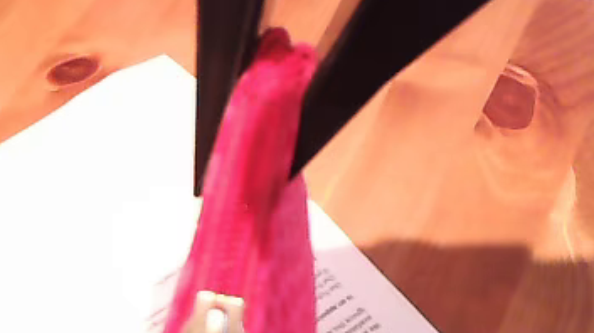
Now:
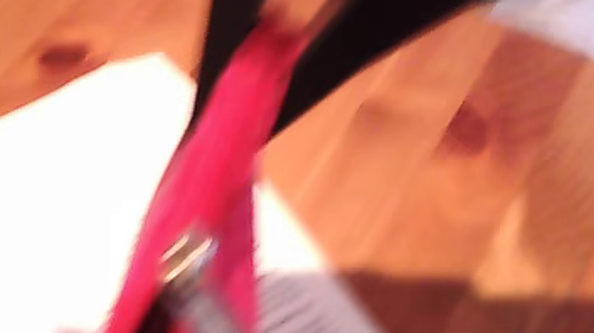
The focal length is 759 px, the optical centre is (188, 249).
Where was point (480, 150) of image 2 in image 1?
[528, 121]
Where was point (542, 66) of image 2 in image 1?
[585, 24]
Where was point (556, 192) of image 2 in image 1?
out of view
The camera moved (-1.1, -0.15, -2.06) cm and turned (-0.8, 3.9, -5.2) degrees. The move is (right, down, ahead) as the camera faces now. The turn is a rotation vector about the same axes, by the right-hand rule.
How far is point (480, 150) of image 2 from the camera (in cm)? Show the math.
In image 1: (528, 121)
Lens distortion: small
Without the rotation = (528, 121) rotated by (0.8, -3.9, 5.2) degrees = (479, 142)
Disparity in y = 142 − 150 = -8 px, too small to triangulate
Depth by eye ≈ 40.1 cm
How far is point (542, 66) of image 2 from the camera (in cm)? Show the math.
In image 1: (585, 24)
Lens distortion: small
Without the rotation = (585, 24) rotated by (0.8, -3.9, 5.2) degrees = (541, 54)
Disparity in y = 54 − 66 = -12 px
Pixels from centre = 54 − 249 = -195 px
Depth = (focal length × move down − pixels from centre × move ahead) ÷ disparity = (759 × (-0.15) − (-195) × (-2.06)) ÷ (-12) = (-113.85 − 401.7) ÷ (-12) = -515.55 ÷ (-12) = 43.0 cm
